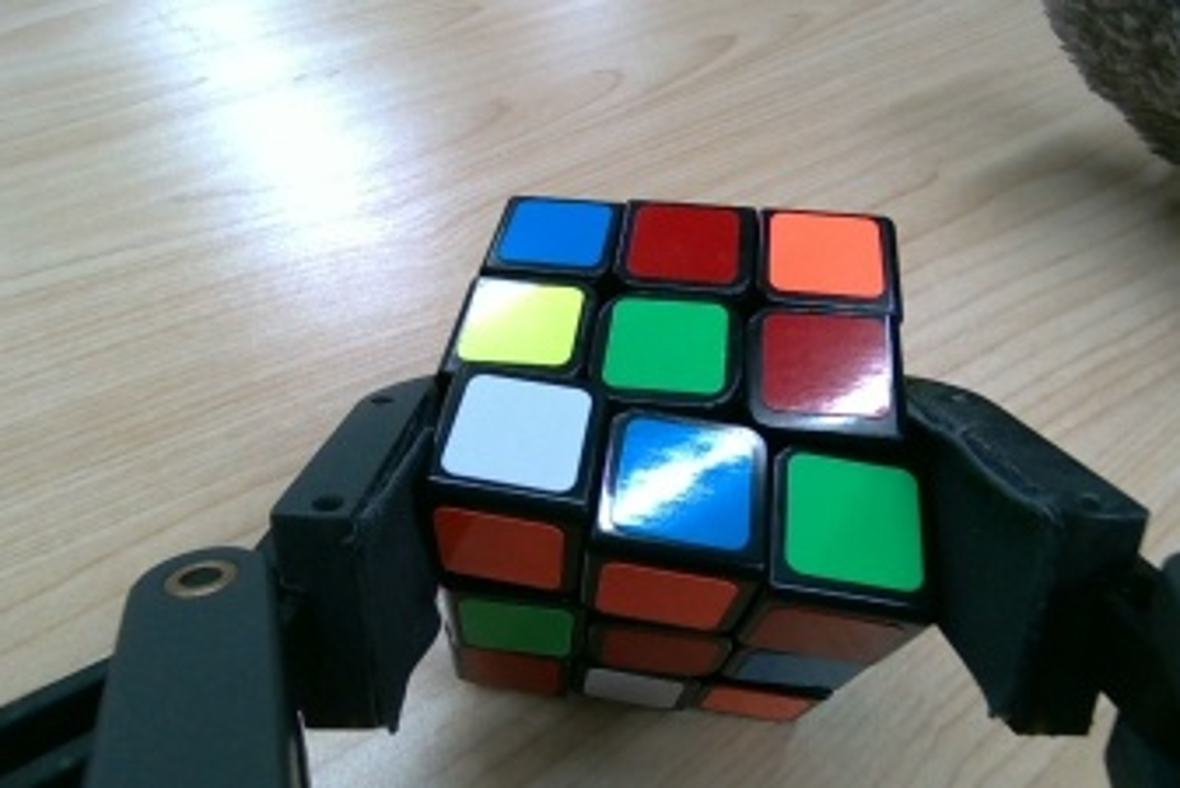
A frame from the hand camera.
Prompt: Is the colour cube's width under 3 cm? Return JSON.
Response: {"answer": false}

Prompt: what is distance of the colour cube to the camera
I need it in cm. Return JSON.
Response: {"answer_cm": 7.8}

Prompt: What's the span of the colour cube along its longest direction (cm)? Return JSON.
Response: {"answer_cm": 7.6}

